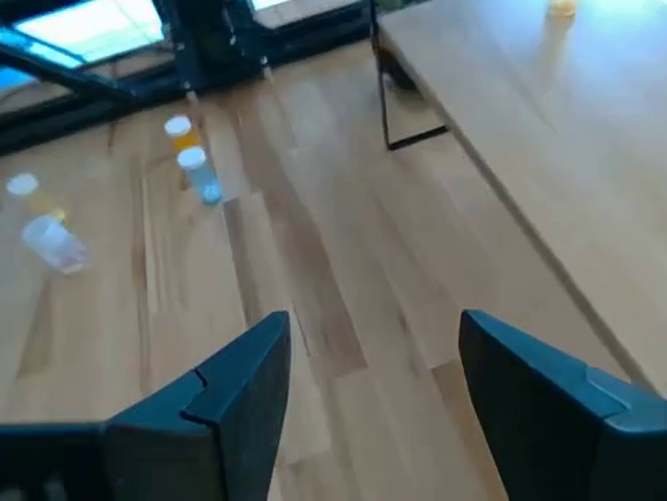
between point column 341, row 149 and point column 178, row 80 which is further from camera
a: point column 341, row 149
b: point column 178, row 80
b
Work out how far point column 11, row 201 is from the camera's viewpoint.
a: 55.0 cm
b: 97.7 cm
a
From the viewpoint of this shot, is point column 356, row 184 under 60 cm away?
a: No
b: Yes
b
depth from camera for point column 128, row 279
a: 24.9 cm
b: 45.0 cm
b
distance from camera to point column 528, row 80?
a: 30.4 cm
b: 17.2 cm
a
